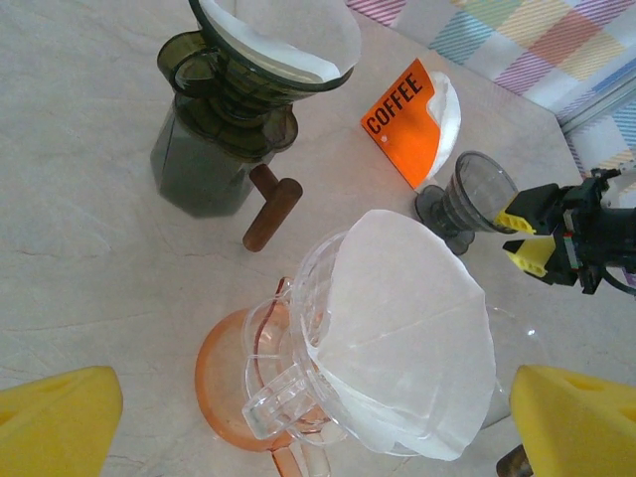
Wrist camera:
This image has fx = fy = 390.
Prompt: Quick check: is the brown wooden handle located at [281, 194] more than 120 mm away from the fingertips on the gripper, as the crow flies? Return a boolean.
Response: true

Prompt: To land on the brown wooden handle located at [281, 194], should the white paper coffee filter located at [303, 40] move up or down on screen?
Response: down

